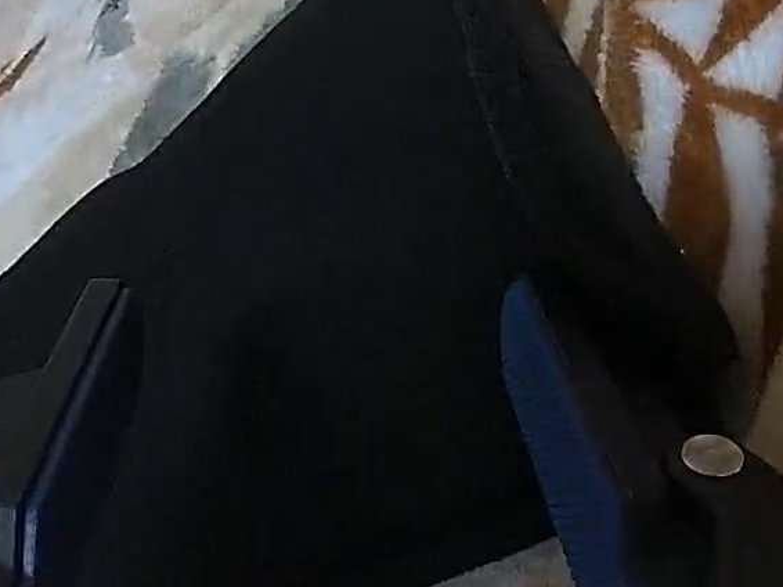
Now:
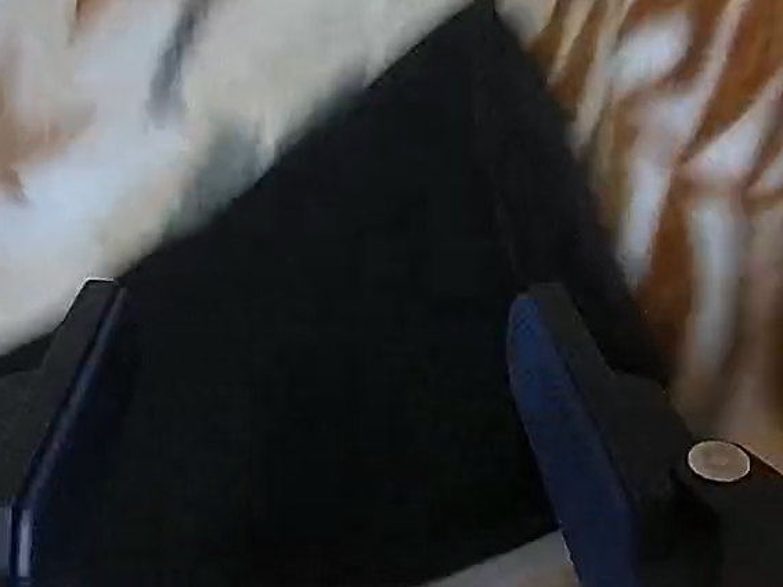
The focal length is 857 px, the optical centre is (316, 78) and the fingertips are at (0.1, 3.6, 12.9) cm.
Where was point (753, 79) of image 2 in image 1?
out of view
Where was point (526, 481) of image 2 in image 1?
[522, 472]
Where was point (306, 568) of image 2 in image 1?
[302, 566]
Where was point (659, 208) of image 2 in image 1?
[677, 127]
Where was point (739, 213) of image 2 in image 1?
[774, 133]
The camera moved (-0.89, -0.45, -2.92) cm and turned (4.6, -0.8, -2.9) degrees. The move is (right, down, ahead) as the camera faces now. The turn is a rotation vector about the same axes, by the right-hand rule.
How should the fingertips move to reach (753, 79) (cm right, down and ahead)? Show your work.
Match in image 1: out of view, so can't triangulate
Depth ≈ 13.9 cm
Right of the camera ≈ 7.8 cm
Down from the camera ≈ 0.0 cm
From the fingertips = (right, down, depth) − fingertips = (7.8, 0.0, 13.9) − (0.1, 3.6, 12.9) = (7.7, -3.6, 1.0) cm
Would closing now pinch that exact spot? no
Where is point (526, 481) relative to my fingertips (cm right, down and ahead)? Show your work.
Match in image 1: (522, 472)
Lens distortion: too large to triangulate
Depth ≈ 13.6 cm
Right of the camera ≈ 3.7 cm
Down from the camera ≈ 7.1 cm
From the fingertips = (right, down, depth) − fingertips = (3.7, 7.1, 13.6) − (0.1, 3.6, 12.9) = (3.6, 3.5, 0.7) cm
Would closing now pinch that exact spot? no
